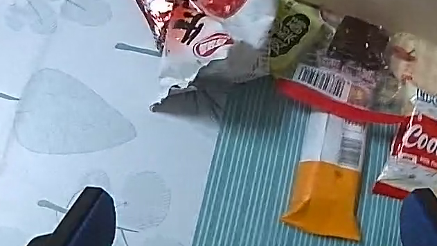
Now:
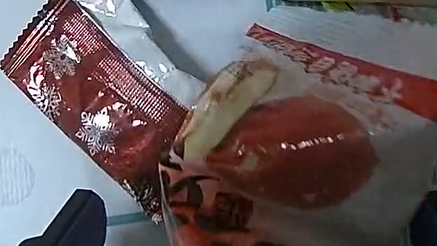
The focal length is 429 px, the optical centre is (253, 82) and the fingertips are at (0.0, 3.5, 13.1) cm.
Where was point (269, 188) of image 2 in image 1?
[212, 1]
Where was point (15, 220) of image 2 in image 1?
[89, 34]
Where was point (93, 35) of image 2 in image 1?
out of view
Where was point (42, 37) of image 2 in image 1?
out of view
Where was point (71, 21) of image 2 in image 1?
out of view
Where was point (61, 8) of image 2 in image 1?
out of view
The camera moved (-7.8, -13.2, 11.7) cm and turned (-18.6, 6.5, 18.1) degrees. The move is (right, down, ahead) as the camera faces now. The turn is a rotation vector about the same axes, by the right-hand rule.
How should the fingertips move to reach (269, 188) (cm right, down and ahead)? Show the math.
Match in image 1: (212, 1)
Lens distortion: small
Without the rotation = (212, 1) rotated by (18.6, -6.5, -18.1) degrees = (104, -131)
Shift in y = -131 - 188 = -319 px
Pixels from centre = -131 - 82 = -213 px
Depth = (focal length · move down - pixels from centre · move ahead) / shift = (429 · (-13.2) - (-213) · 11.7) / (-319) = (-5662.8 - (-2492.1)) / (-319) = -3170.7 / (-319) = 9.9 cm
Right of the camera = (x - centre x) · depth / focal length = (269 - 253) · 9.9 / 429 = 0.4 cm
Down from the camera = (y - centre y) · depth / focal length = (188 - 82) · 9.9 / 429 = 2.4 cm
From the fingertips = (right, down, depth) - fingertips = (0.4, 2.4, 9.9) - (0.0, 3.5, 13.1) = (0.4, -1.1, -3.2) cm
Is that point where the fingertips would close? maybe
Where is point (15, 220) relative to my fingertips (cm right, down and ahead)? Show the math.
Match in image 1: (89, 34)
Lens distortion: too large to triangulate
Estimated depth ≈ 13.8 cm
Right of the camera ≈ -9.0 cm
Down from the camera ≈ 5.2 cm
From the fingertips = (right, down, depth) - fingertips = (-9.0, 5.2, 13.8) - (0.0, 3.5, 13.1) = (-9.0, 1.7, 0.7) cm
Is that point where the fingertips would close? no
